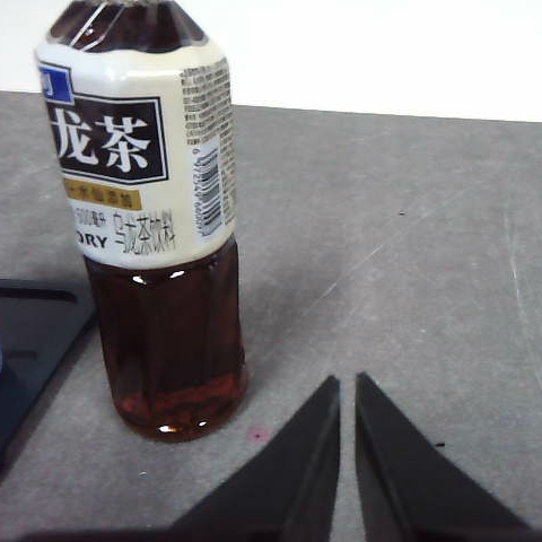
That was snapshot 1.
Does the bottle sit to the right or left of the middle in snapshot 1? Left
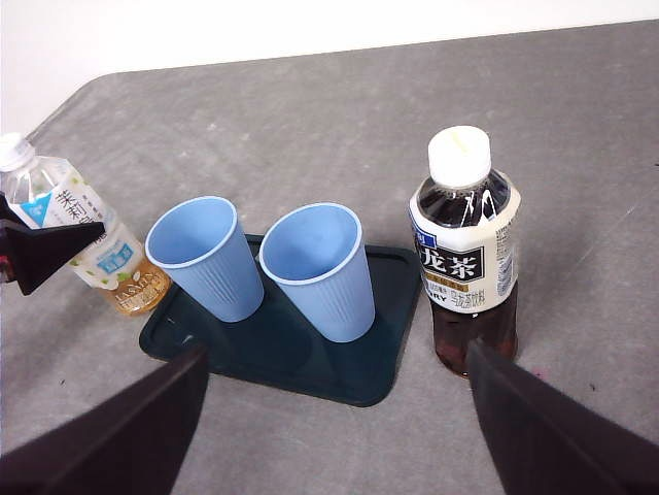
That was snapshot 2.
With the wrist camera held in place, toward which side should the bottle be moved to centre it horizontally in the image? Left
